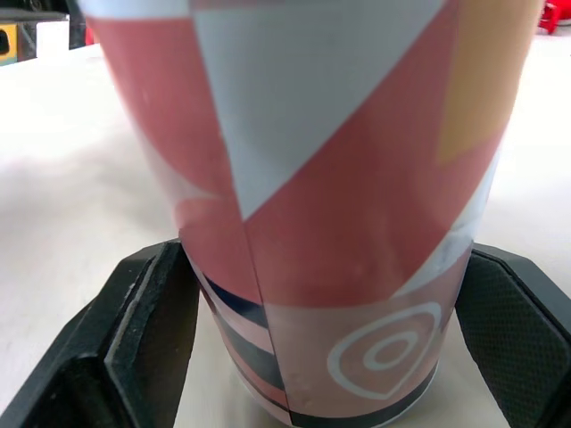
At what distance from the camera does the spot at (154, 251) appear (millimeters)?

Around 74 mm.

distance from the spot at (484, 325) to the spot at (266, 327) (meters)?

Looks like 0.05 m.

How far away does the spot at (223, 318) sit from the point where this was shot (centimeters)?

About 7 cm.

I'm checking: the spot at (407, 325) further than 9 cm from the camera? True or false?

false

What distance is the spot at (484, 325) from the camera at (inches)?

Roughly 3 in from the viewpoint.

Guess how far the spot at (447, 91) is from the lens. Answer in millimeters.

It's roughly 44 mm from the lens.

